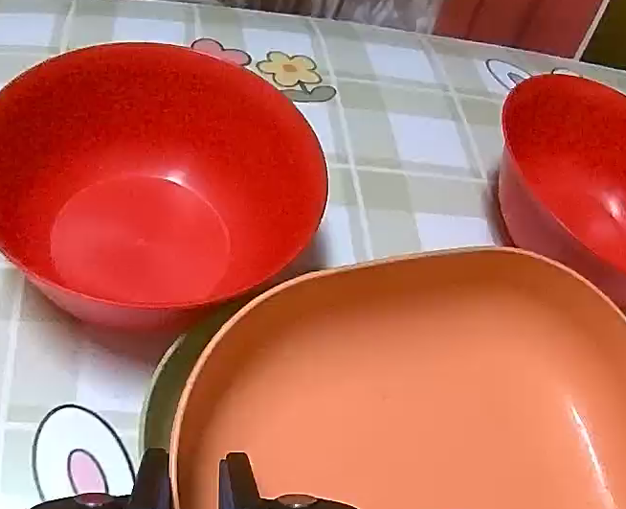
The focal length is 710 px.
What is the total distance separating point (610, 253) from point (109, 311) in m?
0.233

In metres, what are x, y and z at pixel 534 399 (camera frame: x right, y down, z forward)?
(0.065, 0.040, 0.198)

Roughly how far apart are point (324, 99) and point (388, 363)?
181 millimetres

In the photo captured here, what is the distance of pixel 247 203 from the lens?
26.2 centimetres

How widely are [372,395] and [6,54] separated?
0.243m

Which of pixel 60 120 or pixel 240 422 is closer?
pixel 240 422

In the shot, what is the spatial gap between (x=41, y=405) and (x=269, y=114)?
128mm

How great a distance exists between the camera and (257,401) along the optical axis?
175 millimetres

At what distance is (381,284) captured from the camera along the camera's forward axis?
0.630ft

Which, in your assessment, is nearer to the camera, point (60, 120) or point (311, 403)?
point (311, 403)

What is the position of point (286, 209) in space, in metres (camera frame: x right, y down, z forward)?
(-0.009, -0.015, 0.243)

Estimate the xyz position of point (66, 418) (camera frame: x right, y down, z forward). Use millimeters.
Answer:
(-78, 52, 214)

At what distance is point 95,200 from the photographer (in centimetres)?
26.0

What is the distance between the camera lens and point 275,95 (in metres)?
0.252

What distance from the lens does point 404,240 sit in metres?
0.294

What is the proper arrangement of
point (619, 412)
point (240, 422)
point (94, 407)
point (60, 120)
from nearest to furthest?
point (240, 422)
point (619, 412)
point (94, 407)
point (60, 120)

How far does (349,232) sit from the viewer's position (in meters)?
0.290

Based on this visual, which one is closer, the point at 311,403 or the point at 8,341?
the point at 311,403

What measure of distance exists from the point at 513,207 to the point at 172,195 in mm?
135

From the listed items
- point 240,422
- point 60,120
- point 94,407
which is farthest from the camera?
point 60,120

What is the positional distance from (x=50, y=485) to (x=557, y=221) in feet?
0.646

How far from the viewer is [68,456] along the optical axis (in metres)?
0.207

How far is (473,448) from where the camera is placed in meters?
0.186
